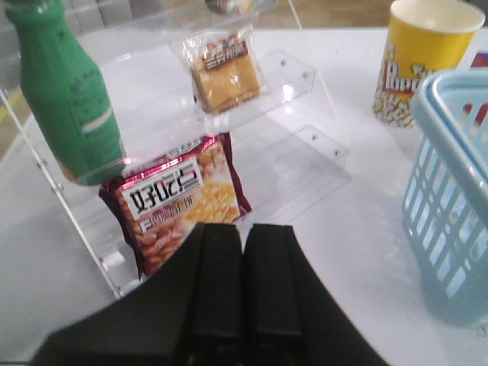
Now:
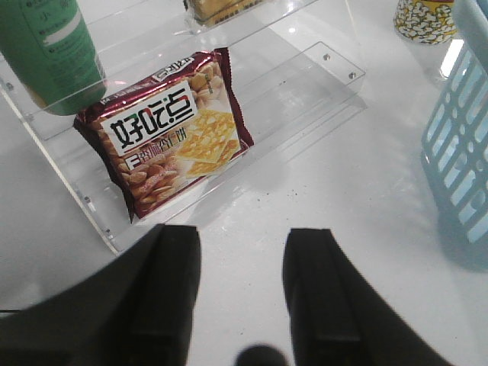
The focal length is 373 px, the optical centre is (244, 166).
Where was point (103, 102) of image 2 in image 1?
[124, 175]
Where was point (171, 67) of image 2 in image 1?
[182, 148]
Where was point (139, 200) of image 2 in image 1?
[148, 260]
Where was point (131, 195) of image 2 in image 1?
[142, 255]
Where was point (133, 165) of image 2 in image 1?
[145, 228]
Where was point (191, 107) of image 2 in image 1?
[197, 179]
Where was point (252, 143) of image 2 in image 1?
[250, 210]
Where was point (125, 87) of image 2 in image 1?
[143, 163]
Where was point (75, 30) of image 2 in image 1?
[106, 121]
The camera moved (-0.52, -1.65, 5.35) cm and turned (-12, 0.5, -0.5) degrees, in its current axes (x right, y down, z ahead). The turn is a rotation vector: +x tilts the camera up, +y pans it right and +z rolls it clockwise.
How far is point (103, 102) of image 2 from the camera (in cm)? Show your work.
In image 1: (124, 175)
Lens distortion: small
Without the rotation = (124, 175) rotated by (12, -0.5, 0.5) degrees = (119, 95)
Shift in x = 119 - 103 = 16 px
Pixels from centre = 119 - 244 = -125 px
Depth = (focal length × move right - pixels from centre × move ahead) / shift = (373 × (-0.52) - (-125) × 5.35) / 16 = (-193.96 - (-668.75)) / 16 = 474.79 / 16 = 29.7 cm
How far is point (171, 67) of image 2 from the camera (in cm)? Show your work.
In image 1: (182, 148)
Lens distortion: small
Without the rotation = (182, 148) rotated by (12, -0.5, 0.5) degrees = (177, 67)
Shift in x = 177 - 171 = 6 px, too small to triangulate
Depth by eye ≈ 33.0 cm
